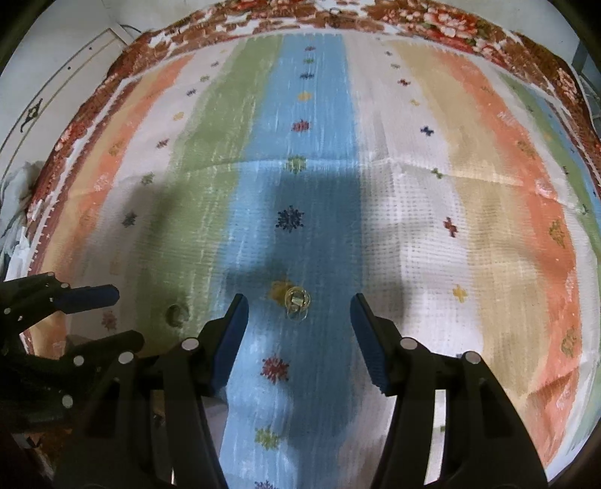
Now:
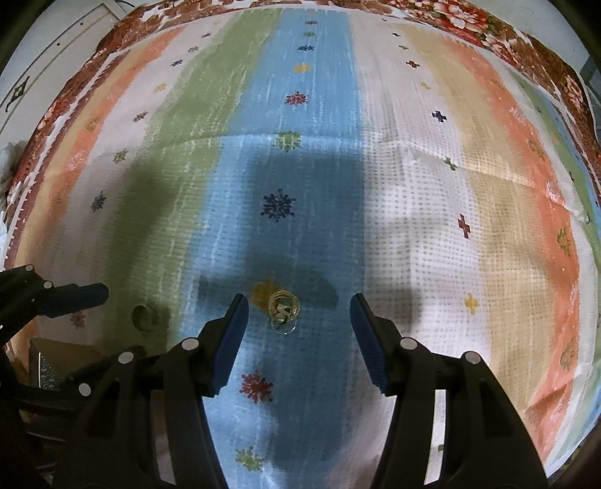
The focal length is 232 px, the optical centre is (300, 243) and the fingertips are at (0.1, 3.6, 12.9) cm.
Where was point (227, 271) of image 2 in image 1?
[250, 273]
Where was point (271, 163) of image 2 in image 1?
[283, 183]
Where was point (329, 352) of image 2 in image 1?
[335, 336]
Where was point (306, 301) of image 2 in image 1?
[314, 295]
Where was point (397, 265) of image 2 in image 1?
[389, 263]
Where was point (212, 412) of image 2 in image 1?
[235, 396]
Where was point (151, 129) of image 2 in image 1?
[175, 155]
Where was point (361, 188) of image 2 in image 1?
[358, 201]
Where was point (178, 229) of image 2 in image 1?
[206, 241]
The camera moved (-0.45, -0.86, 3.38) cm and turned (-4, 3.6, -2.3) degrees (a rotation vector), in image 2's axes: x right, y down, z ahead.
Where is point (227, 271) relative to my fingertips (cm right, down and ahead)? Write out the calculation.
Match in image 1: (250, 273)
Lens distortion: small
Corrected for the turn = (250, 273) rotated by (4, -3.6, 2.3) degrees = (234, 255)
Parallax in y = 255 − 271 = -16 px
Pixels from centre = 255 − 243 = 12 px
Depth = (focal length × move down − pixels from centre × move ahead) ÷ parallax = (232 × (-0.86) − 12 × 3.38) ÷ (-16) = (-199.52 − 40.56) ÷ (-16) = -240.08 ÷ (-16) = 15.0 cm
Right of the camera ≈ -5.0 cm
Down from the camera ≈ 1.9 cm
From the fingertips = (right, down, depth) − fingertips = (-5.0, 1.9, 15.0) − (0.1, 3.6, 12.9) = (-5.1, -1.7, 2.1) cm
Would the fingertips close on that exact spot? no
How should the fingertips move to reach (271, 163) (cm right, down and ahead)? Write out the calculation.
Match in image 1: (283, 183)
Lens distortion: small
Corrected for the turn = (283, 183) rotated by (4, -3.6, 2.3) degrees = (271, 164)
Parallax in y = 164 − 163 = 1 px, too small to triangulate
Depth by eye ≈ 16.5 cm
Right of the camera ≈ -2.2 cm
Down from the camera ≈ -6.0 cm
From the fingertips = (right, down, depth) − fingertips = (-2.2, -6.0, 16.5) − (0.1, 3.6, 12.9) = (-2.3, -9.6, 3.6) cm
Would the fingertips close on that exact spot? no
